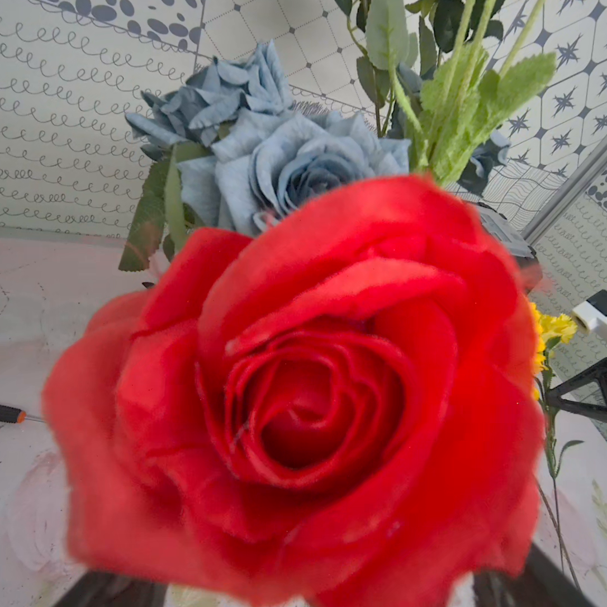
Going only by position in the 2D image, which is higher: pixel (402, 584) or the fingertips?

the fingertips

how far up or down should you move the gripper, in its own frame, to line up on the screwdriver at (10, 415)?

down: 0.164 m

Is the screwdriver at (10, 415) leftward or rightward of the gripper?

left

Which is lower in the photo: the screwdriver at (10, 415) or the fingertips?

the fingertips

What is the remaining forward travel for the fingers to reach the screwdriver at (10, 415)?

0.213 m

